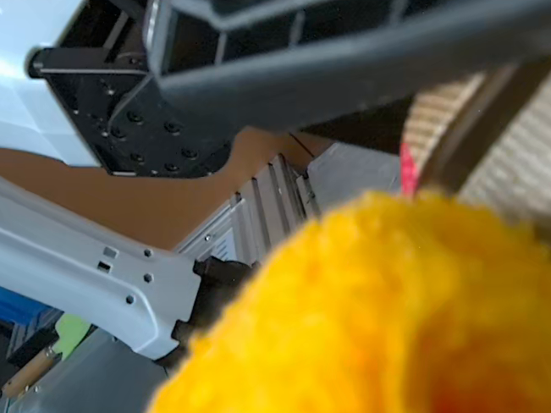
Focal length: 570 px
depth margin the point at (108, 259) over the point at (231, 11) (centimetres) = 34
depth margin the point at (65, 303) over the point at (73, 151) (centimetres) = 16
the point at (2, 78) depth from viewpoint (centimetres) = 24
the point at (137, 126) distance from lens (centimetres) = 23
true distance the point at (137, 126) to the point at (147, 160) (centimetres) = 2
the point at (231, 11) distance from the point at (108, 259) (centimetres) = 36
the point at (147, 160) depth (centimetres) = 25
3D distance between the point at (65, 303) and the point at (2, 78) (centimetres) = 21
